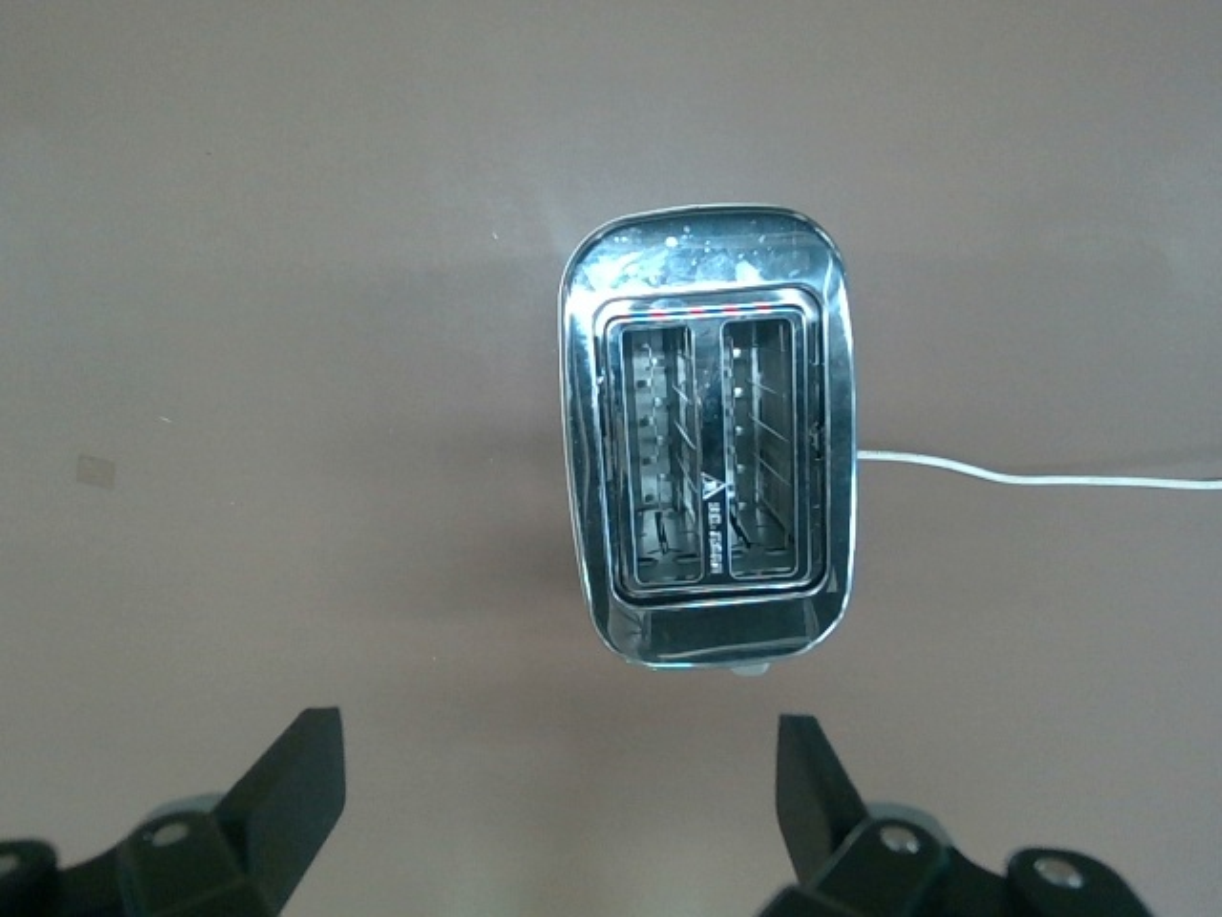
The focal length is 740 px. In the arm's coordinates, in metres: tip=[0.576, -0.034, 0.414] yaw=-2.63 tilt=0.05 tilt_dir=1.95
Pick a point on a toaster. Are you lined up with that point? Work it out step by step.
Toaster: pixel (707, 430)
Spot straight below the gripper: (594, 499)
Gap right in the image ≈ 0.061 m
Gap up in the image ≈ 0.036 m
Image right, in the arm's axes = (cos(yaw), sin(yaw)) = (cos(-2.63), sin(-2.63)) = (-0.872, -0.490)
Image up, in the arm's axes = (-sin(yaw), cos(yaw)) = (0.490, -0.872)
Move = gap right · image right + gap up · image up = 0.061 · (-0.872, -0.490) + 0.036 · (0.490, -0.872) = (-0.036, -0.061) m
Target = tip + move = (0.576, -0.034) + (-0.036, -0.061) = (0.540, -0.095) m
Length of the move = √((-0.036)² + (-0.061)²) = 0.071 m
Lined up (within 0.02 m)? 0.071 ≥ 0.02, so no
